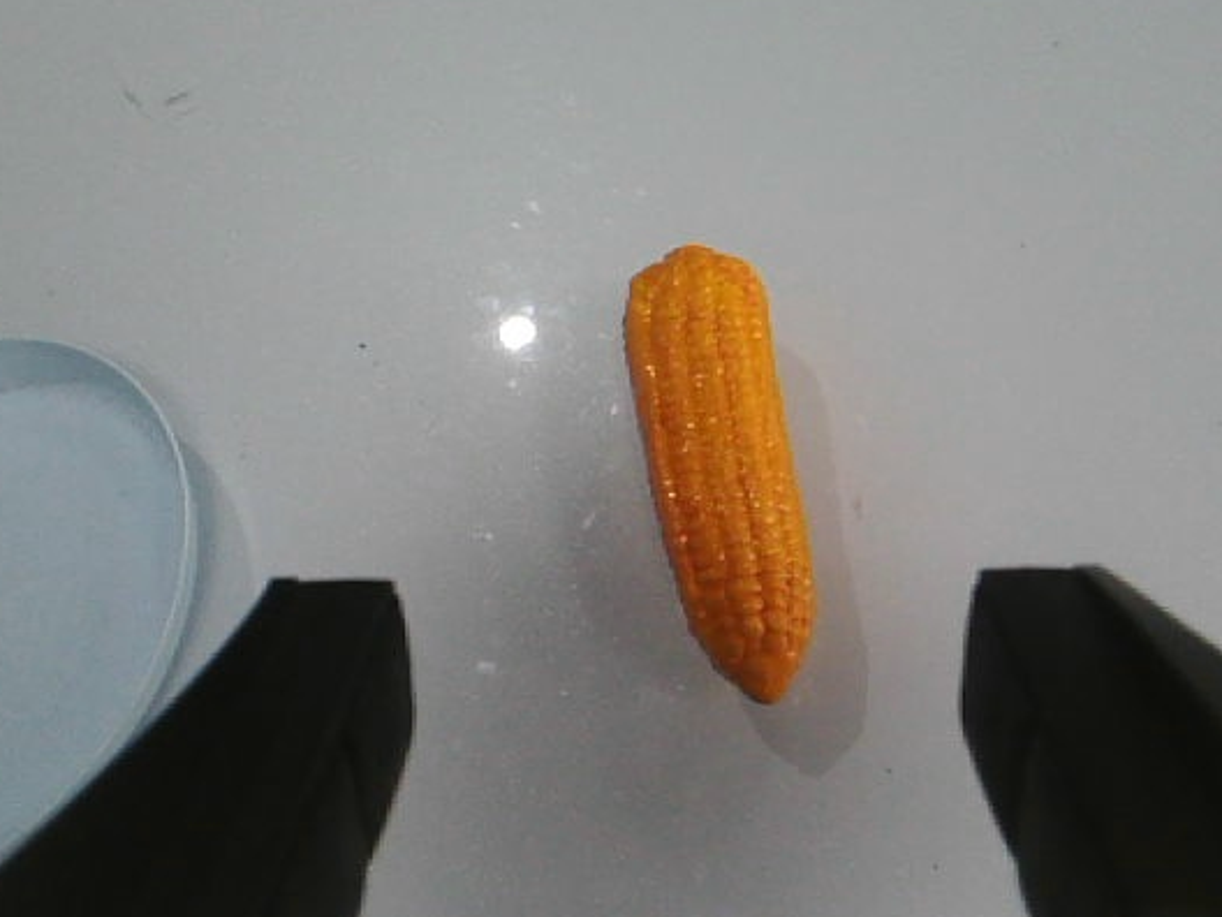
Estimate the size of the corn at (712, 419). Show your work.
Physical span ~ 13.4 cm
Edge pixels: (683, 249), (761, 701)
Span in pixels = sqrt((761 - 683)**2 + (701 - 249)**2) = 459 px
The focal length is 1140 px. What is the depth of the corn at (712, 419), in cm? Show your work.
Depth = focal length * physical span / span in pixels = 1140 * 13.4 / 459 = 33.3 cm
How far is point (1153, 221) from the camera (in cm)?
37.3
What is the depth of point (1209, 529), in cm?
32.7
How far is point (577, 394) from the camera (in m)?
0.38
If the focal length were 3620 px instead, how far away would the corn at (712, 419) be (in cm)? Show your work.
Depth = focal length * physical span / span in pixels = 3620 * 13.4 / 459 = 105.7 cm
